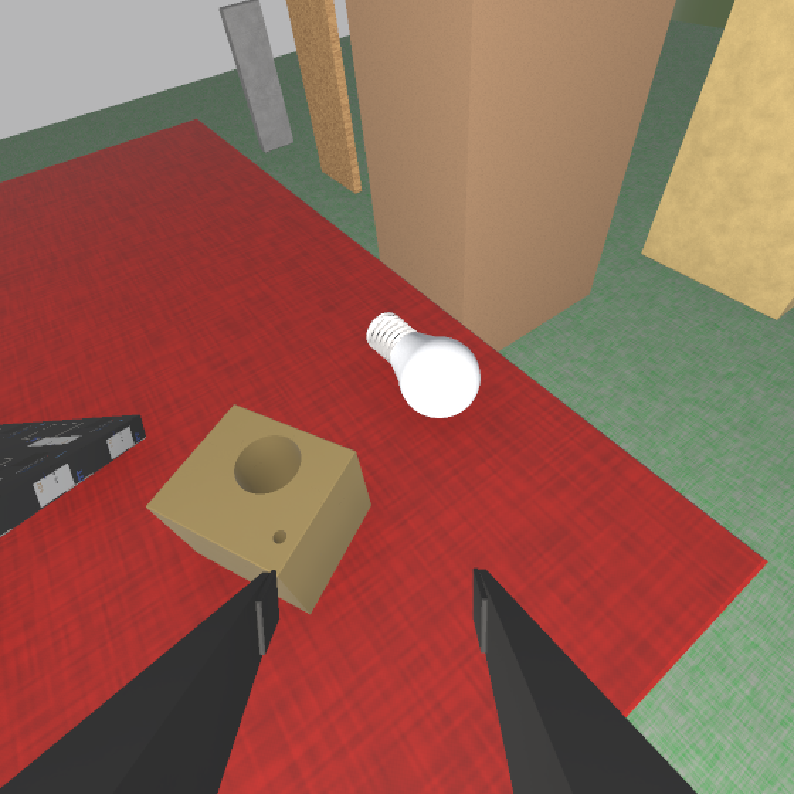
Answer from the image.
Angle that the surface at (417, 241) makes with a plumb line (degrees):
0
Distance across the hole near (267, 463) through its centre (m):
0.029
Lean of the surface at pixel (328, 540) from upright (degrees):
0
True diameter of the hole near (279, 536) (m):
0.005
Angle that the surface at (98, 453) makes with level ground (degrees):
90
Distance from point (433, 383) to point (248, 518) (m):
0.111
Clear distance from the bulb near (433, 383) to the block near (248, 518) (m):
0.054
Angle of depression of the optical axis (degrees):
51
